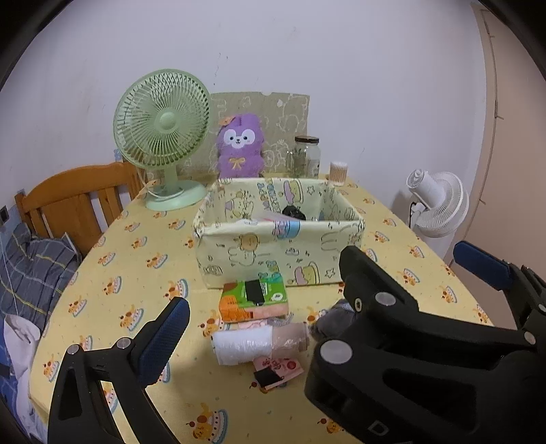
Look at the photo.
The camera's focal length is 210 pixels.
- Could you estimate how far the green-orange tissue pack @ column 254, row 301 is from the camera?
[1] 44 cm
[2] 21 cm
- 2
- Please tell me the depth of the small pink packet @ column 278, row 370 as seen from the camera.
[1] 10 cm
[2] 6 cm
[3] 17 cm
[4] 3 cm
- 3
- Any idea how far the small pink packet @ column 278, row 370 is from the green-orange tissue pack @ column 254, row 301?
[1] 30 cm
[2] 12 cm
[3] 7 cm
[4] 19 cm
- 3
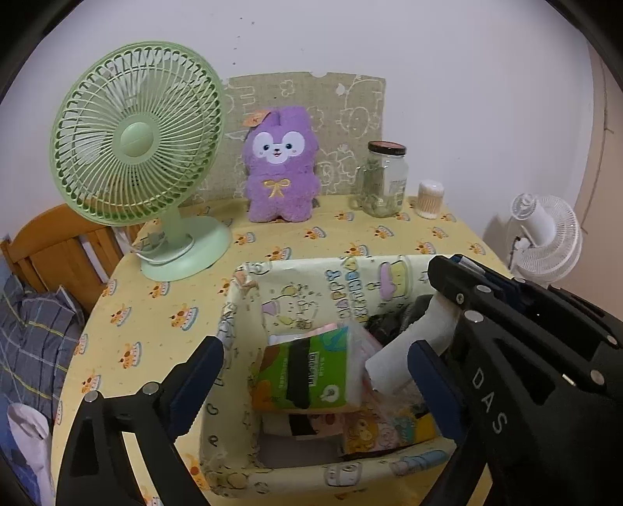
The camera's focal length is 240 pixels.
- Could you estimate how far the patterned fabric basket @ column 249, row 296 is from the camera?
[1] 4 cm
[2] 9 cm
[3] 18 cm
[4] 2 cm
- 3
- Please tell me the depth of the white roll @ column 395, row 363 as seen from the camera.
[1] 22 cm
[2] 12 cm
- 2
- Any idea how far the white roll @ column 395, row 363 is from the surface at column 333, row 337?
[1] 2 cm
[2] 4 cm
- 2
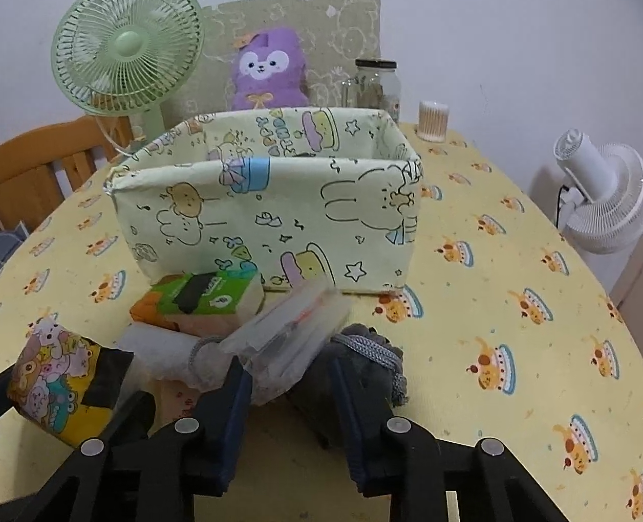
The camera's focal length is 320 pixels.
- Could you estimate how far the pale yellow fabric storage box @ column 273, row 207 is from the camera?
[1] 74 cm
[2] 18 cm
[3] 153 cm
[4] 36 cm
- 2
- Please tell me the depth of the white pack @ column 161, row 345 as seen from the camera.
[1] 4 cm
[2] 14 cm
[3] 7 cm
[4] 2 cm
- 2
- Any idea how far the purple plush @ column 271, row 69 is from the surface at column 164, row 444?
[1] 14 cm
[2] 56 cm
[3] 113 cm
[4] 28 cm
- 2
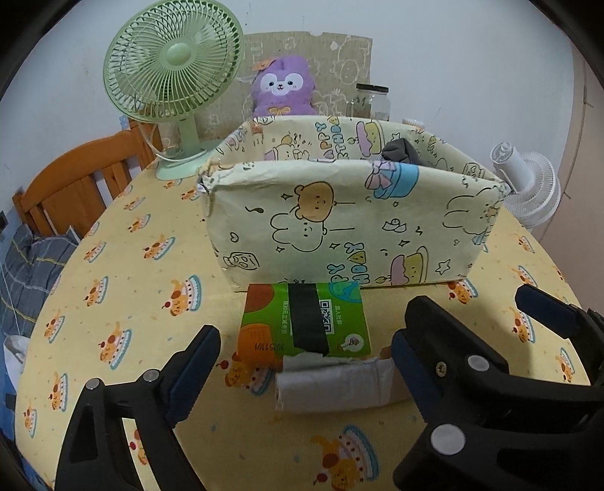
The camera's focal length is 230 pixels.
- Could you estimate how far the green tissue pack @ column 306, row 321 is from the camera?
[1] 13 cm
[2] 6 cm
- 1
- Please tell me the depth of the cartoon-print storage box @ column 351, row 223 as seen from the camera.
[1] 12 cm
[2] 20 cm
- 1
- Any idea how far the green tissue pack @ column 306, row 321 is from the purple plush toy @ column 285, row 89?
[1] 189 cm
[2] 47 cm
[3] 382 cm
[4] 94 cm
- 2
